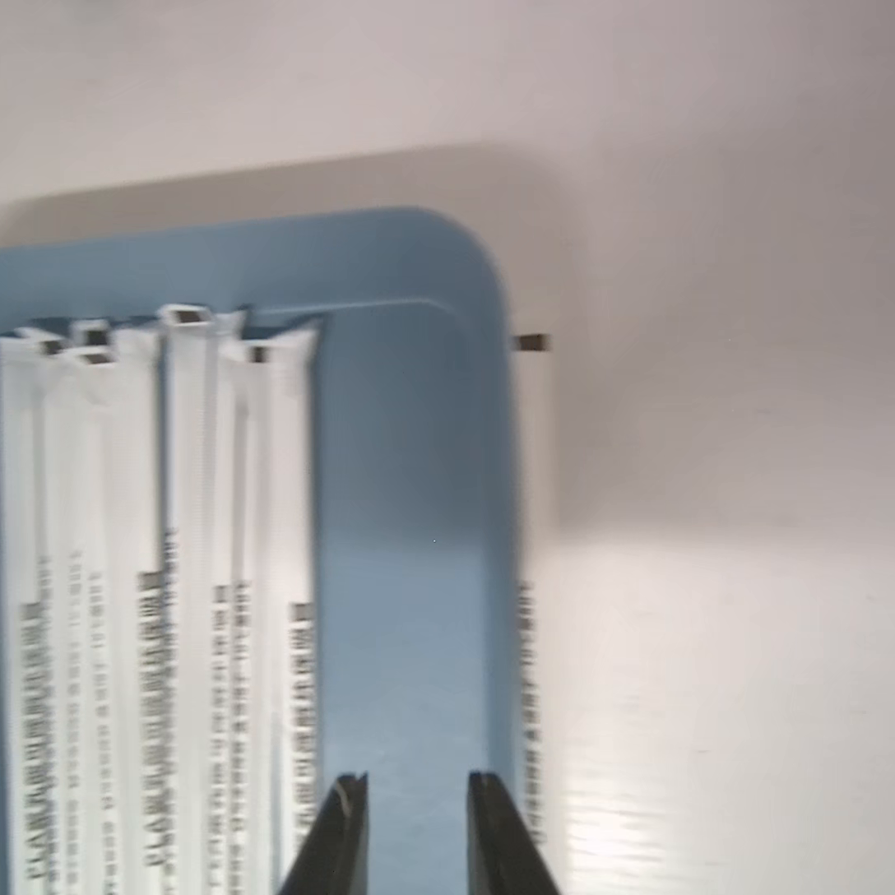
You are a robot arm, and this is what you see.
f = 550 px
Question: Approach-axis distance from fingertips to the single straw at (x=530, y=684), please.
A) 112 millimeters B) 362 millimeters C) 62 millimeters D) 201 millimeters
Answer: C

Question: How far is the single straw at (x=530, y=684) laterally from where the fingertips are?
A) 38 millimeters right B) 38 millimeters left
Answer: A

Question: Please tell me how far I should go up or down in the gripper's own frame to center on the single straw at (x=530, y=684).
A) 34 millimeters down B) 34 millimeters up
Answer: A

